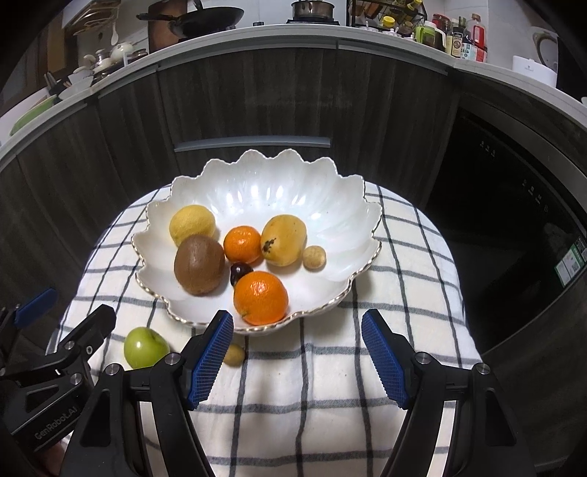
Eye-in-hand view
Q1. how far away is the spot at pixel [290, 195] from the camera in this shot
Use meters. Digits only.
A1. 0.338

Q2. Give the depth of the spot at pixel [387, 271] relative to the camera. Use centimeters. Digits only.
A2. 26.6

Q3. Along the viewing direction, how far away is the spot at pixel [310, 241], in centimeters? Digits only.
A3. 29.1

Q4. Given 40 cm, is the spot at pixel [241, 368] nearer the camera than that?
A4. Yes

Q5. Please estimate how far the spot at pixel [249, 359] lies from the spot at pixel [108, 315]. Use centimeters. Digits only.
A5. 13.5

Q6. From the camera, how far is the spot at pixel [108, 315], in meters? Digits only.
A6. 0.105

